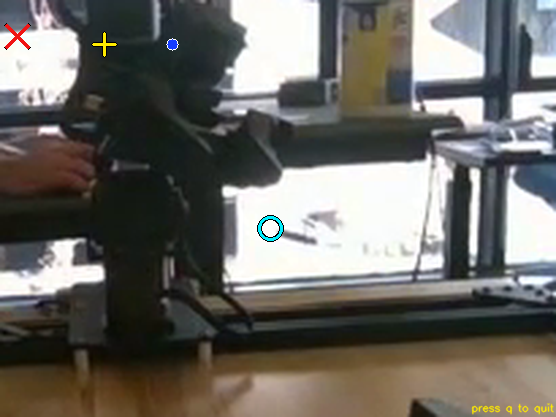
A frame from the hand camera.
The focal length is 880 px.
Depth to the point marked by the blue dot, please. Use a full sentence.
In camera coordinates, the point marked by the blue dot has a depth of 649 millimeters.
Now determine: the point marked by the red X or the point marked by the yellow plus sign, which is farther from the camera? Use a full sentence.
Of the pair the point marked by the red X and the point marked by the yellow plus sign, the one farther out is the point marked by the red X.
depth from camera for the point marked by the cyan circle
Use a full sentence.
The estimated depth of the point marked by the cyan circle from the camera is 3299 millimeters.
